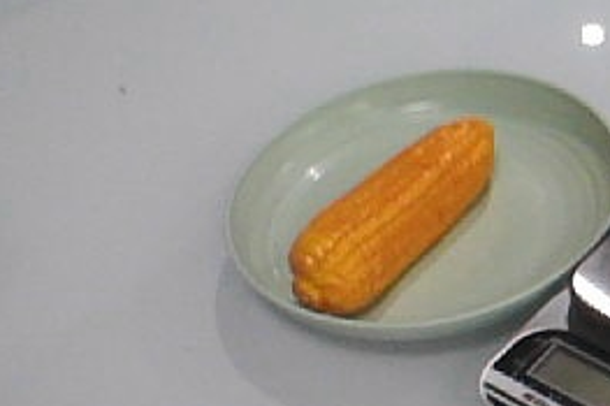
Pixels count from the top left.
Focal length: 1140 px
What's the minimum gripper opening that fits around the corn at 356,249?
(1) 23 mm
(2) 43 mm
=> 2
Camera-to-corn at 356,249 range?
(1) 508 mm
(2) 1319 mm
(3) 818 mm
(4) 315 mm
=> 1
